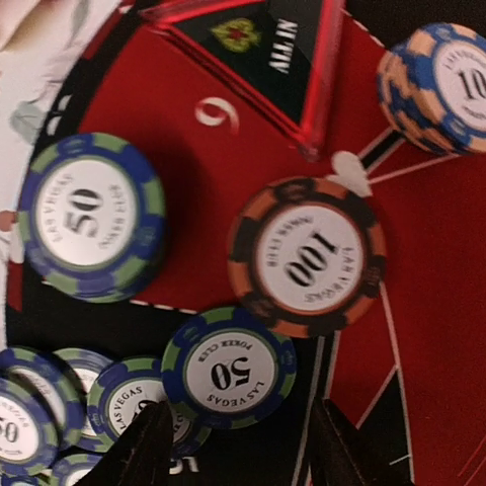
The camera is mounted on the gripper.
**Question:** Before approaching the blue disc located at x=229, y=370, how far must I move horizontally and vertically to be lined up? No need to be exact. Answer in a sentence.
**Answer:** Go 3 millimeters left and 16 millimeters up.

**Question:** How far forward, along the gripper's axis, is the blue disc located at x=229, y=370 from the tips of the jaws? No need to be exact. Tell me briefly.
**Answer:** Still 5 millimeters.

